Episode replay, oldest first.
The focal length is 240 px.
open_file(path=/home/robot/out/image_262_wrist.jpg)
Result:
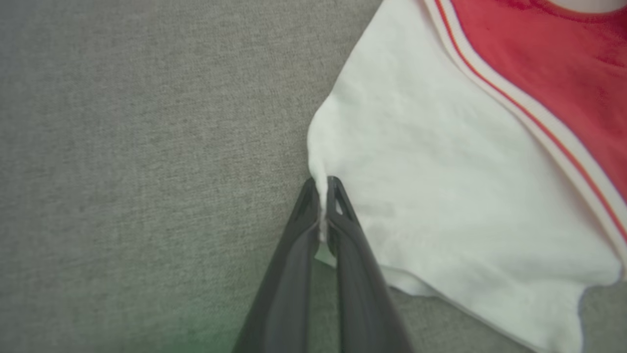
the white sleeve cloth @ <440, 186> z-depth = 9.8 cm
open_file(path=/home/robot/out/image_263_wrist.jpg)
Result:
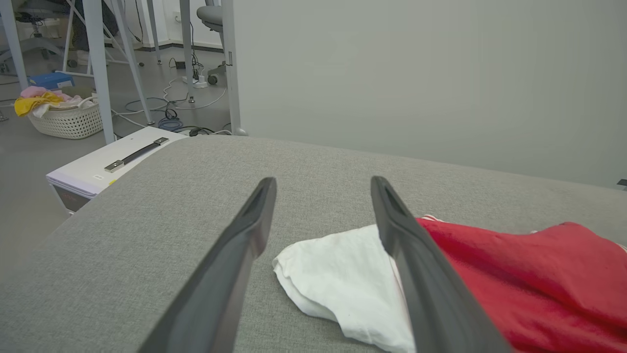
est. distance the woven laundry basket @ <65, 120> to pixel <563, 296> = 147.6 cm
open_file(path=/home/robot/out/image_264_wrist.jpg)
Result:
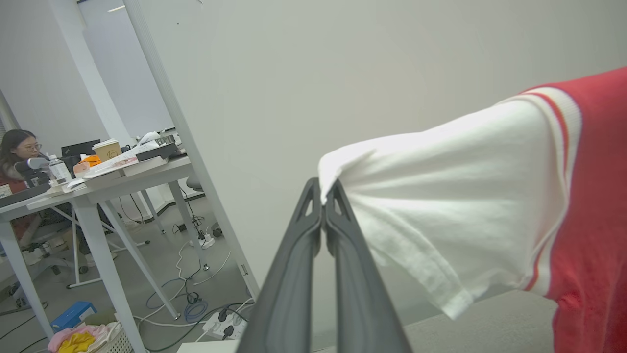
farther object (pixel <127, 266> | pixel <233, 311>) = Pixel <127, 266>
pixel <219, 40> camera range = 40.2 cm
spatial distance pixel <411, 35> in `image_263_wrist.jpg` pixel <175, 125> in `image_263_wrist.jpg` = 114.2 cm
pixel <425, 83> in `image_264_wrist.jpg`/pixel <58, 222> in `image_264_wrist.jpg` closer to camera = Pixel <425, 83> in `image_264_wrist.jpg`
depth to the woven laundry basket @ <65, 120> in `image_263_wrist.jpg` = 94.0 cm
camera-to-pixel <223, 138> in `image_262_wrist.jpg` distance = 10.1 cm
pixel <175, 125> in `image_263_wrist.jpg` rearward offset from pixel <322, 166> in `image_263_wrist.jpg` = 83.1 cm
